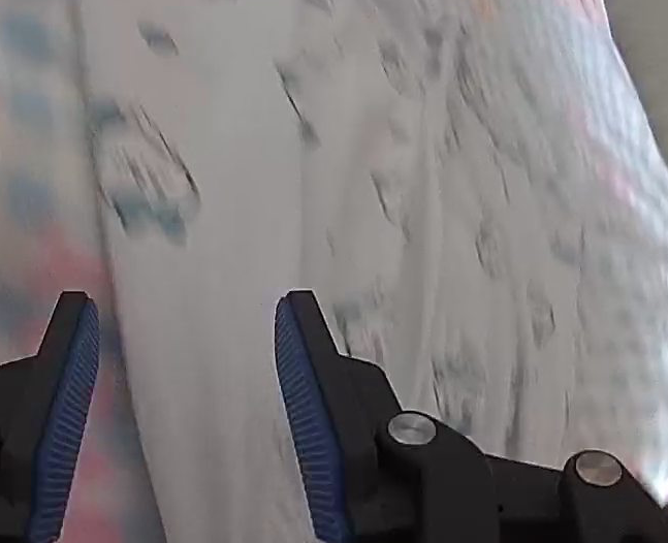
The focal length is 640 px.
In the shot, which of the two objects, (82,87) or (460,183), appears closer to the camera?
(82,87)

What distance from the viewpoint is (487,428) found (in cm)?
30.9

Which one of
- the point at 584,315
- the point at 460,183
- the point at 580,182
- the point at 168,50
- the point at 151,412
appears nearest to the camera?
the point at 151,412

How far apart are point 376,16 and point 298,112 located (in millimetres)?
157

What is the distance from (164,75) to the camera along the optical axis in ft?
0.620

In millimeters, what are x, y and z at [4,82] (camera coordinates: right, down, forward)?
(-85, -48, 145)

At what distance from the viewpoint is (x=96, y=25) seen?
175 mm

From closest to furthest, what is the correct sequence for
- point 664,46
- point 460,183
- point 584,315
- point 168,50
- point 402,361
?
point 168,50
point 402,361
point 460,183
point 584,315
point 664,46

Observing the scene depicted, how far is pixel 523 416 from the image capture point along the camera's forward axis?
354 mm

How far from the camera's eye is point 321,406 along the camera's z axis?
0.090 meters

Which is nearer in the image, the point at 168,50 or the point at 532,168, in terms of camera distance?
the point at 168,50

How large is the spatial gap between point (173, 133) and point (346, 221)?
86 millimetres

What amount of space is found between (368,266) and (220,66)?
0.314 ft

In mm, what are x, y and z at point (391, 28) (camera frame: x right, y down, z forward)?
(40, -148, 377)

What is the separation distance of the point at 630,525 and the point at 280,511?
141 mm

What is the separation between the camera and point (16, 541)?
6.3cm

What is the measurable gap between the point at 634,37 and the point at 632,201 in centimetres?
44.1

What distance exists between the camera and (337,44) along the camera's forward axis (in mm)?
305

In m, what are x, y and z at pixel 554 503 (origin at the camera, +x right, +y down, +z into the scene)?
(0.030, 0.031, 0.078)

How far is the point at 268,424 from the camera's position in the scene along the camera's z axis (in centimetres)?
19.3

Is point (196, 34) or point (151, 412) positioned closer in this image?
point (151, 412)

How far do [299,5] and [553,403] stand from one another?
0.295m

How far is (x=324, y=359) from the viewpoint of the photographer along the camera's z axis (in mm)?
99
